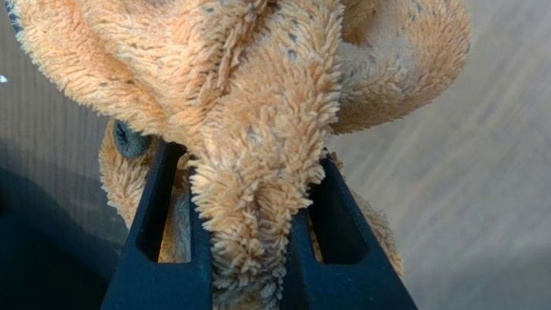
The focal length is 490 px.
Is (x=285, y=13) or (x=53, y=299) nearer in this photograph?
(x=285, y=13)

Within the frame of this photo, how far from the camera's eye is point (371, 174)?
0.42 m

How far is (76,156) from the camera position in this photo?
450 mm

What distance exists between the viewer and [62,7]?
87 millimetres

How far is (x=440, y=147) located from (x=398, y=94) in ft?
0.96

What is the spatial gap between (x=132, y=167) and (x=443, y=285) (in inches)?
17.12

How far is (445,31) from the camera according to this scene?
122mm

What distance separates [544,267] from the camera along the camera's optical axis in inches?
18.06

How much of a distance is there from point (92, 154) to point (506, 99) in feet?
1.14

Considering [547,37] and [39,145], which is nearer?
[547,37]

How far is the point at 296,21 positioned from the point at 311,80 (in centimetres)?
1.1

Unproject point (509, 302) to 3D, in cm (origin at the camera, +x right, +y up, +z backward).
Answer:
(21.3, -13.6, -49.4)

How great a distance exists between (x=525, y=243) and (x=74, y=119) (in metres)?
0.40

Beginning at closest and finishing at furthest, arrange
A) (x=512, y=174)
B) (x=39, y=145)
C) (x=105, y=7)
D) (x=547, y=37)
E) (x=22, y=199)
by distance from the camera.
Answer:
(x=105, y=7)
(x=547, y=37)
(x=512, y=174)
(x=39, y=145)
(x=22, y=199)

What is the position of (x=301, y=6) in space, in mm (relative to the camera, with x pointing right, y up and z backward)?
(4, 27, -89)

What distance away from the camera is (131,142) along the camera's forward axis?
117mm

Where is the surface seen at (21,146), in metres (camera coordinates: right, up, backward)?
(-0.256, 0.008, -0.451)

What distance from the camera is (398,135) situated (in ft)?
1.27

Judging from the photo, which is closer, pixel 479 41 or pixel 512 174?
pixel 479 41

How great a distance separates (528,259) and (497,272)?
29mm

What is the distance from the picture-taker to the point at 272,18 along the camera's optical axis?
3.49 inches

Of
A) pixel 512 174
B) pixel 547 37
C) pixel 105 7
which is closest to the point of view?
pixel 105 7

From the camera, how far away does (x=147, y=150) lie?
0.12 meters
